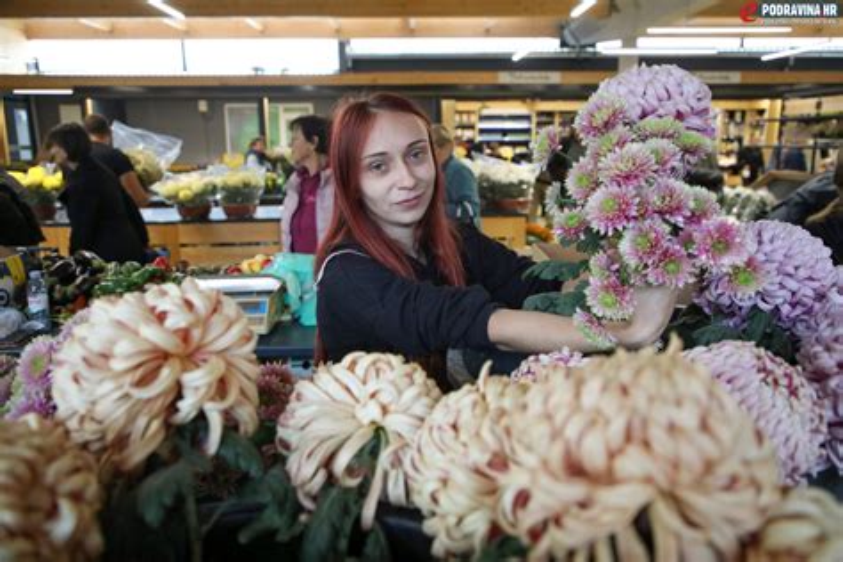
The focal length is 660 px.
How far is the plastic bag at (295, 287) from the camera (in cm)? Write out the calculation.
Opposite edges: (303, 253), (303, 325)
Real size: about 29.5 cm
Size in the image = 325 - 253 = 72 px
Depth = focal length * real size / size in the image = 660 * 29.5 / 72 = 270.4 cm
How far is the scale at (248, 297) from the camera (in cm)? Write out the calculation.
Opposite edges: (198, 276), (267, 334)
Real size: about 33.4 cm
Size in the image = sqrt((267 - 198)^2 + (334 - 276)^2) = 90 px
Depth = focal length * real size / size in the image = 660 * 33.4 / 90 = 244.9 cm
